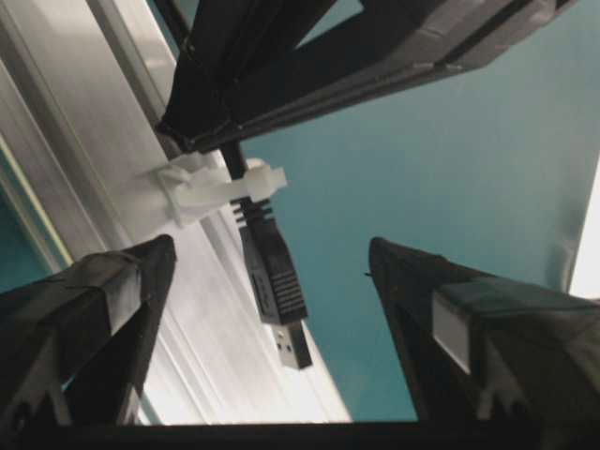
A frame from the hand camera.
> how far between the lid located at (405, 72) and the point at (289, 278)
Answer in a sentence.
No lid in view, so I can't say.
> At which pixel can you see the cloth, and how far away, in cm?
I don't see the cloth anywhere in the frame.
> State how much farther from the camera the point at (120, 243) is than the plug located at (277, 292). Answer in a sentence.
Depth difference is 2.8 cm.
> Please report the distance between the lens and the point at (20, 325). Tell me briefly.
Maybe 7.4 cm.
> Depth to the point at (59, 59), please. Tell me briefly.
Maybe 16.8 cm.
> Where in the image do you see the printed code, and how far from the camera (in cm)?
I can't spot any printed code.
